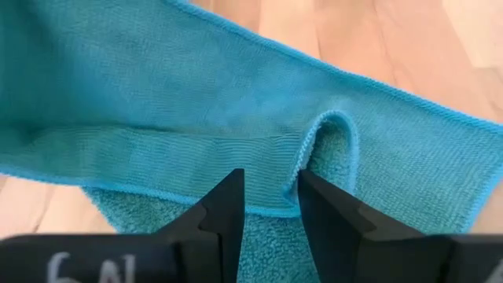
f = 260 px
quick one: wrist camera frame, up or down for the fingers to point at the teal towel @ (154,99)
Up
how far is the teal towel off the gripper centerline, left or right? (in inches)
Left by 2.8 inches
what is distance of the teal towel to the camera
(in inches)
6.2 inches
